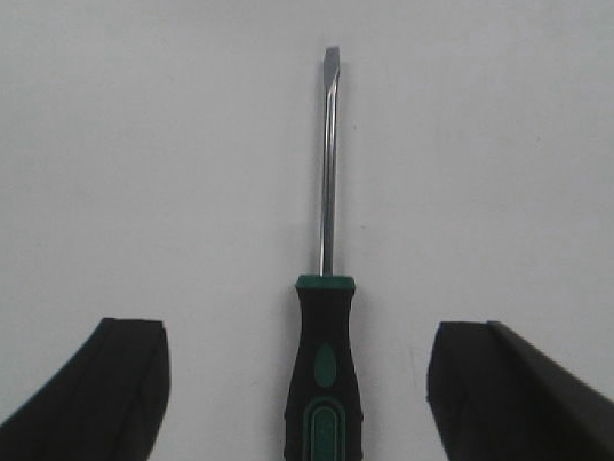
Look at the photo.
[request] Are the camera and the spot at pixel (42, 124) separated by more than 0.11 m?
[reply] Yep.
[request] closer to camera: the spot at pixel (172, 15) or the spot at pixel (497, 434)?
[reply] Should be the spot at pixel (497, 434).
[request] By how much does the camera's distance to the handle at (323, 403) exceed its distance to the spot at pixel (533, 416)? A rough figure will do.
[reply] 0.14 m farther.
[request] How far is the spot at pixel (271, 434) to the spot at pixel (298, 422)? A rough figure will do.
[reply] Around 0.03 m.
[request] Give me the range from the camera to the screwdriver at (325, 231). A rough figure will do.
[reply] It's 0.25 m away.
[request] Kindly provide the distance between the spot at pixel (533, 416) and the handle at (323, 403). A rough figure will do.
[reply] 0.15 m
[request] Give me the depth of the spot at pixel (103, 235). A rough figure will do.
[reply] I'd say 0.26 m.
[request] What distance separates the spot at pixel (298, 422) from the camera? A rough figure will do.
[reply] About 0.23 m.
